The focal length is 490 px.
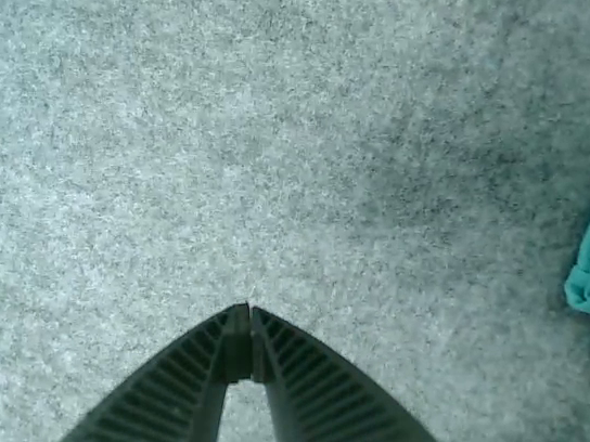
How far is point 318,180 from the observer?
0.205 m

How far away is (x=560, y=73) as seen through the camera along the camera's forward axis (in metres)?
0.194

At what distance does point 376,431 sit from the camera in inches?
3.31

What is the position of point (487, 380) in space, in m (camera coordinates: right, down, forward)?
(0.082, 0.068, 0.210)

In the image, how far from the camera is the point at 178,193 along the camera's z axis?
21.0cm

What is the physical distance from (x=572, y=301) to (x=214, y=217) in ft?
0.493

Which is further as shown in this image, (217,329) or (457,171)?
(457,171)

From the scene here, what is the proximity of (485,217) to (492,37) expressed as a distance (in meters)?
0.070

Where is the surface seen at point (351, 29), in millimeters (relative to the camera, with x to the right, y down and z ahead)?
(22, -75, 197)

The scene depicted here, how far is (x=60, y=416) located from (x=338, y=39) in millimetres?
212

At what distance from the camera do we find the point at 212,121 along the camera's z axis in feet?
0.674

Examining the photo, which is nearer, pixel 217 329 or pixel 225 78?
pixel 217 329

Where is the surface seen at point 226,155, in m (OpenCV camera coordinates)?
(-0.029, -0.028, 0.207)

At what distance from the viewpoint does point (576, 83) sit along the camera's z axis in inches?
7.63

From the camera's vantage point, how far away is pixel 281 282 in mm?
211

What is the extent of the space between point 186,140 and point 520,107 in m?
0.135

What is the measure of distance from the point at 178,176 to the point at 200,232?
26 millimetres

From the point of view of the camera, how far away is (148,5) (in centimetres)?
20.2

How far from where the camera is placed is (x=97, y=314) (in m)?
0.220

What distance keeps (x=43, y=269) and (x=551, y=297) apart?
22.0cm
